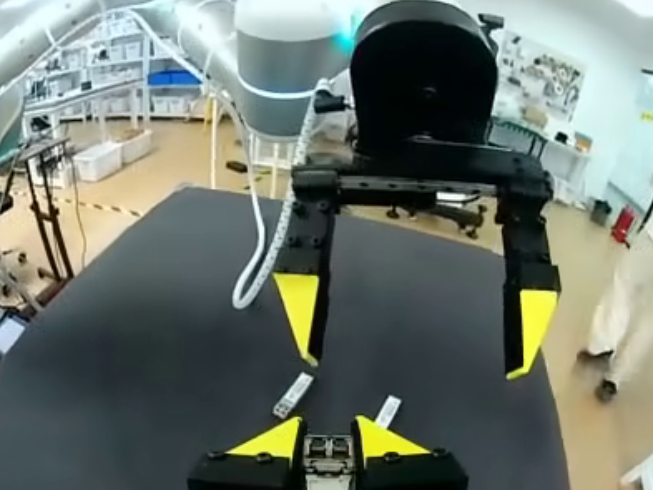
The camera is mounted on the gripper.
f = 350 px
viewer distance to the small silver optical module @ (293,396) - 0.3 metres
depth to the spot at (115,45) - 3.5 metres
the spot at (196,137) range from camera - 3.5 metres
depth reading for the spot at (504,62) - 3.3 metres
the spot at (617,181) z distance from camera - 3.5 metres
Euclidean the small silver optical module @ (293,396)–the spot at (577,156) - 4.8 metres
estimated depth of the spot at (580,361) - 1.4 metres
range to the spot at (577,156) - 3.6 metres
